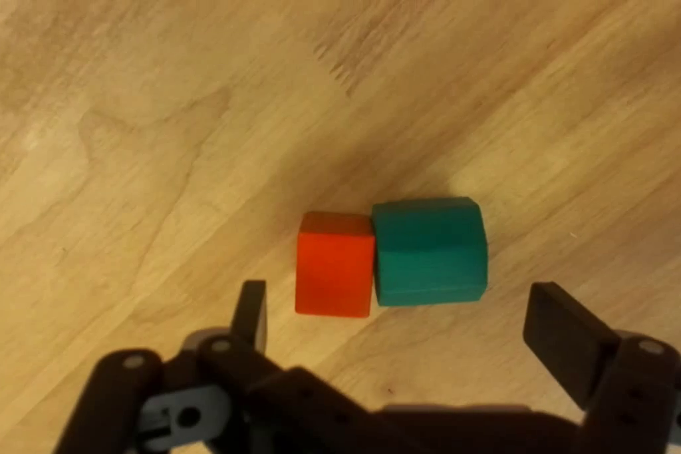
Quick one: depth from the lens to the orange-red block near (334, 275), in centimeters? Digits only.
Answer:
17.6
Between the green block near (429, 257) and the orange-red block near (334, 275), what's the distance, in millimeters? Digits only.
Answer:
34
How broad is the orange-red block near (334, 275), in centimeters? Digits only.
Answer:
2.8
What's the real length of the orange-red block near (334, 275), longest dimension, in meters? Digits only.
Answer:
0.041
